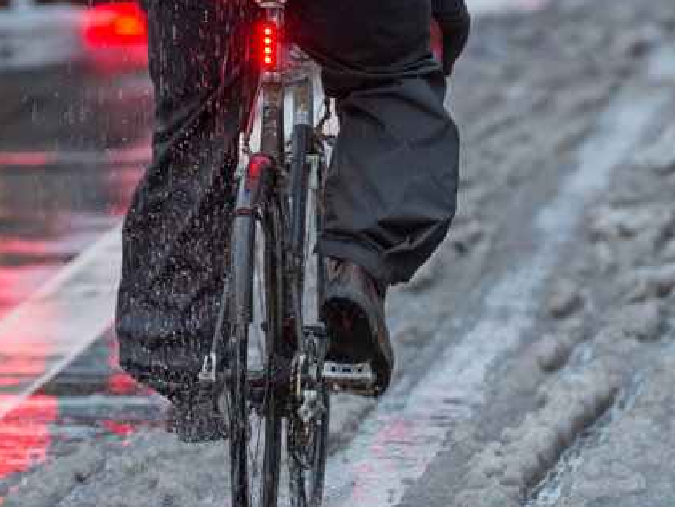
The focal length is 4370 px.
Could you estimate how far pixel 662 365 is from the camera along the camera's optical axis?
34.1ft

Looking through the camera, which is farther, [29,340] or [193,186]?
[29,340]

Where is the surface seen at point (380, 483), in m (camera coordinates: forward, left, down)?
(8.85, -0.09, 0.47)

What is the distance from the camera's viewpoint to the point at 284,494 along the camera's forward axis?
331 inches

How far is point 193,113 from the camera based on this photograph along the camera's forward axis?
764cm

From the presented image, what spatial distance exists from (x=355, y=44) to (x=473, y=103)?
1037cm

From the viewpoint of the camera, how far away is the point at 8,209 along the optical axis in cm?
1446

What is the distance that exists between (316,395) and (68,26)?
1552 cm

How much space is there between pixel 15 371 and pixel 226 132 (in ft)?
10.4

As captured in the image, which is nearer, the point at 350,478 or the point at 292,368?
the point at 292,368

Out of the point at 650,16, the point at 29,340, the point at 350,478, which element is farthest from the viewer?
the point at 650,16

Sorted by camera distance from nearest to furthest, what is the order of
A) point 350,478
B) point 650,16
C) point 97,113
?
1. point 350,478
2. point 97,113
3. point 650,16

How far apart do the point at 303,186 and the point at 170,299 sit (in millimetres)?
466

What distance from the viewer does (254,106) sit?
299 inches

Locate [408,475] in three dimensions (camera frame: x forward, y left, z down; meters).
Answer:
(8.95, -0.14, 0.45)

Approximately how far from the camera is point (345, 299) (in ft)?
24.3

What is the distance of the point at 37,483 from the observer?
894 centimetres

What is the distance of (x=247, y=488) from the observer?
7.11m

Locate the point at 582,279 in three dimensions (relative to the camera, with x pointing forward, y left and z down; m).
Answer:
(12.24, -0.69, 0.07)

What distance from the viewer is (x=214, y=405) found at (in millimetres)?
7587

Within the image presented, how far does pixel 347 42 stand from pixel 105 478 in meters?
1.90

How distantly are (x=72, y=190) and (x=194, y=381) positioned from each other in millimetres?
7338

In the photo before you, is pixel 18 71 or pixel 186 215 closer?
pixel 186 215
